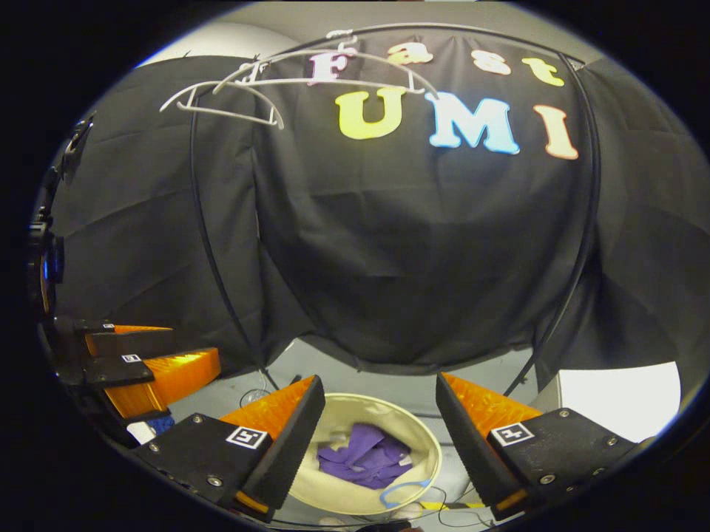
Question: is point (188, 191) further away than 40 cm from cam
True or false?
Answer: True

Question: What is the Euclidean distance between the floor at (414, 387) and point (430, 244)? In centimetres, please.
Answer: Straight line: 90.1 cm.

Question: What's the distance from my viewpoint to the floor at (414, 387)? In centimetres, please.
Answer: Depth: 111.7 cm.

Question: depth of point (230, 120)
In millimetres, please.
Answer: Roughly 822 mm from the viewpoint.

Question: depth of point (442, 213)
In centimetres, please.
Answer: Close to 74.8 cm.

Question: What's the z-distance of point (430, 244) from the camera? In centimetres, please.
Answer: Close to 80.7 cm.

